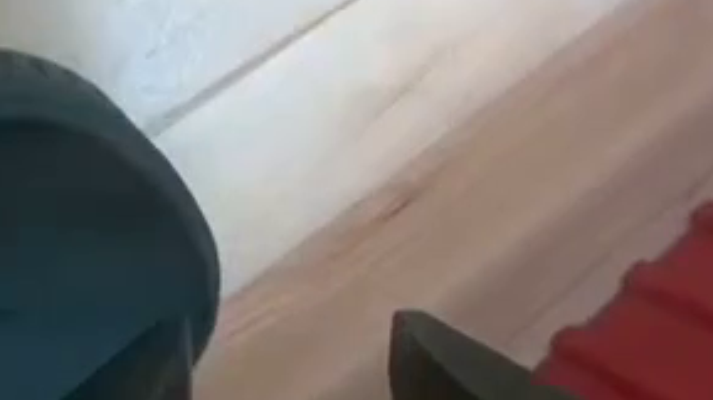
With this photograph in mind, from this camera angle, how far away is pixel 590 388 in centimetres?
24.9

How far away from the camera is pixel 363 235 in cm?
19.8

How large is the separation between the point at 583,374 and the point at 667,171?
0.067 meters

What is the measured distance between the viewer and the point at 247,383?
0.193 meters

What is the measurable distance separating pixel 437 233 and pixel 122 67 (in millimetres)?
99

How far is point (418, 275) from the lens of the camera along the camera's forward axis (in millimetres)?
215

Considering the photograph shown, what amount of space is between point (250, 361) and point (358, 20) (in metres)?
0.083

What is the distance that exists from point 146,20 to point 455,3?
76mm

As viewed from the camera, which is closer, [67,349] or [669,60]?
[67,349]

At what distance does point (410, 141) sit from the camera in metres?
0.196

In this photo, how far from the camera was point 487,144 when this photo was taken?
21.3 cm

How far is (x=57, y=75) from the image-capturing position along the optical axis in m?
0.136

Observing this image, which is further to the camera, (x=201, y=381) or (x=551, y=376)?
(x=551, y=376)

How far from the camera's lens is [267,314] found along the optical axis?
0.189 meters

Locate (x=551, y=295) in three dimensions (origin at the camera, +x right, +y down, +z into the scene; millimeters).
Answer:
(57, 28, 253)

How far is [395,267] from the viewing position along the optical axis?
20.9 cm

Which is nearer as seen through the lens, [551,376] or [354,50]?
[354,50]

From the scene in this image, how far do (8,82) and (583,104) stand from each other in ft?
0.516

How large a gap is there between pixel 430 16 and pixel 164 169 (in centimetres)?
7.2

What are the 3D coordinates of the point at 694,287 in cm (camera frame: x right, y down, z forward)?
(10.0, 2.7, 26.2)

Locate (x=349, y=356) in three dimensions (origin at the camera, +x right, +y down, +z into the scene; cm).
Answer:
(-0.3, 4.1, 21.1)
